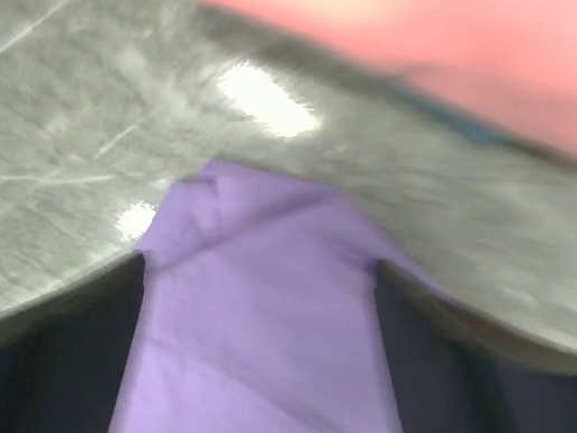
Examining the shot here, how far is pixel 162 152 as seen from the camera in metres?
0.238

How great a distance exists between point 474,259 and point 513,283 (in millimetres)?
26

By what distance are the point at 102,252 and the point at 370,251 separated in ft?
0.494

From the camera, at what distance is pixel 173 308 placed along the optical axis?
0.250 metres

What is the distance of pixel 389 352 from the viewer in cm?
13.0

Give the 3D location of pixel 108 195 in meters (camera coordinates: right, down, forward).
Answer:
(-0.101, -0.012, 0.243)

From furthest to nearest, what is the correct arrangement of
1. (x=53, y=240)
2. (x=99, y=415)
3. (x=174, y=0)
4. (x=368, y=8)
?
(x=53, y=240)
(x=174, y=0)
(x=368, y=8)
(x=99, y=415)

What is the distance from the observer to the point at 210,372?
10.04 inches

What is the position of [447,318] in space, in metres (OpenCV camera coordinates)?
(0.033, 0.022, 0.094)

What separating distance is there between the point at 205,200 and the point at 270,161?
4.2cm

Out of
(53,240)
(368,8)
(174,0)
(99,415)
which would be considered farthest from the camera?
(53,240)

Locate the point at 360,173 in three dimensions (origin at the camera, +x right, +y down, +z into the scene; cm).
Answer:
(3.8, -2.3, 23.6)

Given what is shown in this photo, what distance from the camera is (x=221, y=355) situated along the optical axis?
0.831 ft

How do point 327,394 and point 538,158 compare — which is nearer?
point 538,158

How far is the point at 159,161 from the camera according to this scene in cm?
23.9

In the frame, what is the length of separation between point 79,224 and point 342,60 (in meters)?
0.171

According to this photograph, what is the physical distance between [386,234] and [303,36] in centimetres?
11.7

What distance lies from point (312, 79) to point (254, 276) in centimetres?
11.1

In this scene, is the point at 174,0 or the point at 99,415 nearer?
the point at 99,415

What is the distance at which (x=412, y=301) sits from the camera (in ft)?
0.356

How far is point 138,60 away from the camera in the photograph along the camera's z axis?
232 millimetres

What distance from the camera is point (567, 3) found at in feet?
0.500
